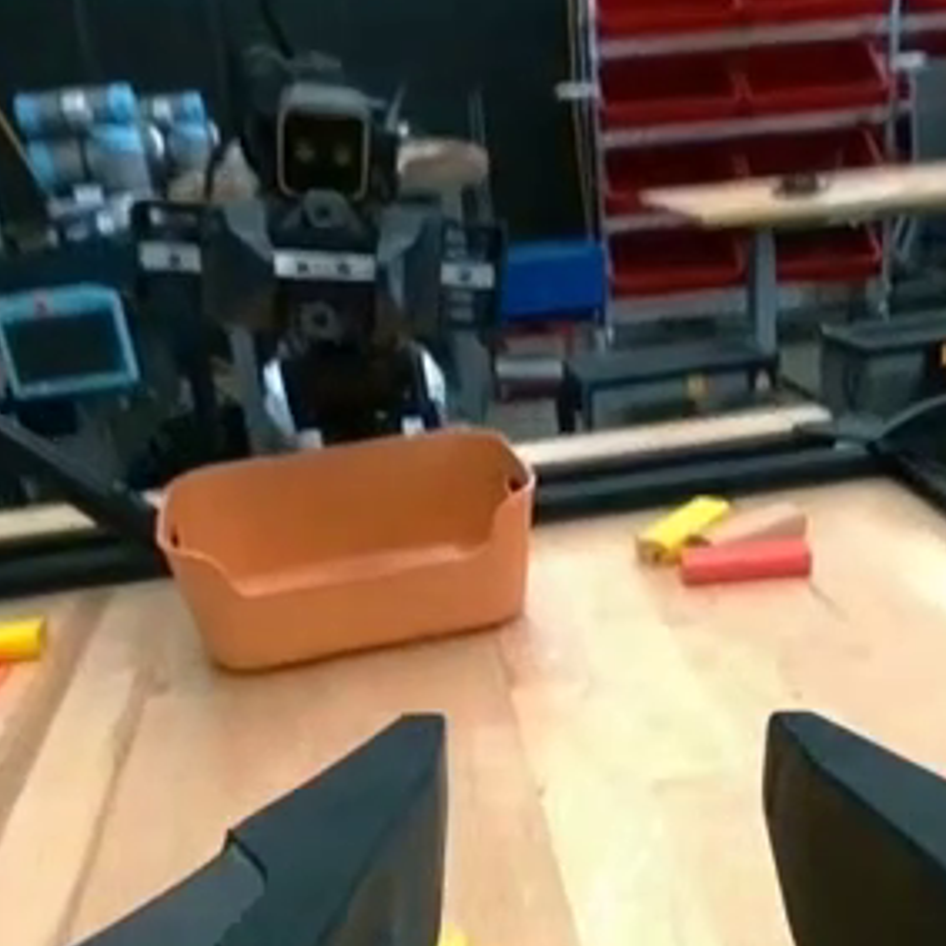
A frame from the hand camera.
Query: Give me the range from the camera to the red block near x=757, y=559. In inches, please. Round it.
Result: approximately 25 in
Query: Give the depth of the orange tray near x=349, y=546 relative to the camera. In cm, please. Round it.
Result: approximately 68 cm
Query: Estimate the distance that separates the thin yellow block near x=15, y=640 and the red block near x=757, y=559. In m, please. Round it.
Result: approximately 0.43 m
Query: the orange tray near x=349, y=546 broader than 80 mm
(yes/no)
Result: yes
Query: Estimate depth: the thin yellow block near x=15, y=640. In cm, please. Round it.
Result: approximately 62 cm
